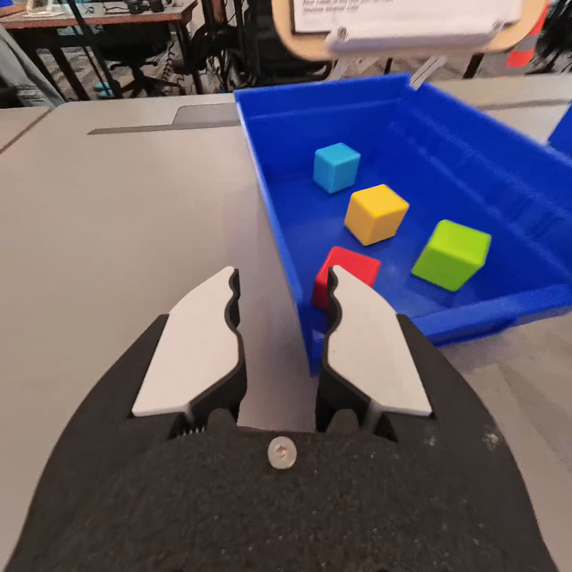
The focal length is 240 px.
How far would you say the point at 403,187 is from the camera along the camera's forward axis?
0.314 meters

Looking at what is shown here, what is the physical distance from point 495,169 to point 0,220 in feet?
1.821

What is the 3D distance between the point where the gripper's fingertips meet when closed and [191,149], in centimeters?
37.3

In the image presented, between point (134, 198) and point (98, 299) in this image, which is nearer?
point (98, 299)

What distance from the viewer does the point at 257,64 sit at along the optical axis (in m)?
1.377

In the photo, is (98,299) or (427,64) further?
(427,64)

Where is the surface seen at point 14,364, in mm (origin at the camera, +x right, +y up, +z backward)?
(-222, -64, -196)

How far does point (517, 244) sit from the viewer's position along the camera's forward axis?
19.9cm

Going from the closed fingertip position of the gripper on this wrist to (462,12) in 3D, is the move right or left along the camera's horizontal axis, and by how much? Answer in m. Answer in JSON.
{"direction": "right", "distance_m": 0.215}

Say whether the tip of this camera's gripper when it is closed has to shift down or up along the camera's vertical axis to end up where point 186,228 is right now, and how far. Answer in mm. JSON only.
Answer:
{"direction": "up", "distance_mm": 59}

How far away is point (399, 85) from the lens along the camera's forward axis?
0.289 m

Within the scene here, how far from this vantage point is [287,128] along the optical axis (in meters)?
0.297

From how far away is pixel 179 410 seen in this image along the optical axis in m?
0.061

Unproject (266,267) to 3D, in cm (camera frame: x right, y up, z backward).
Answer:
(-2.0, 1.9, -25.0)

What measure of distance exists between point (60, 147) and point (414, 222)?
22.89 inches

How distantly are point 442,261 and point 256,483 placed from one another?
0.221 metres

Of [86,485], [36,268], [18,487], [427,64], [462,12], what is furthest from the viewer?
[427,64]

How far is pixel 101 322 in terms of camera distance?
0.710 ft

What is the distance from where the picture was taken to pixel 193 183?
0.343 m

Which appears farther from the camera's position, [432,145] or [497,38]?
[497,38]

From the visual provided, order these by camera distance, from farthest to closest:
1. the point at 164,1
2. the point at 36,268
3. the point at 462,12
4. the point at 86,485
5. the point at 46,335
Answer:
the point at 164,1 → the point at 462,12 → the point at 36,268 → the point at 46,335 → the point at 86,485

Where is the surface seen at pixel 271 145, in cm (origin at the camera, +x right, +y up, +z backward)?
(-1.8, 17.9, -30.6)

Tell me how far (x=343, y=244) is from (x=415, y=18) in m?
0.291

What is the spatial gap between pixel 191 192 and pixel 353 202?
22.2 centimetres

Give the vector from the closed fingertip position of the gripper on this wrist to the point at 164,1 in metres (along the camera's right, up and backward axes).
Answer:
(-0.885, 2.076, -1.613)

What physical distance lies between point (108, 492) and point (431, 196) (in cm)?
33.5

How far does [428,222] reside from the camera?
0.278m
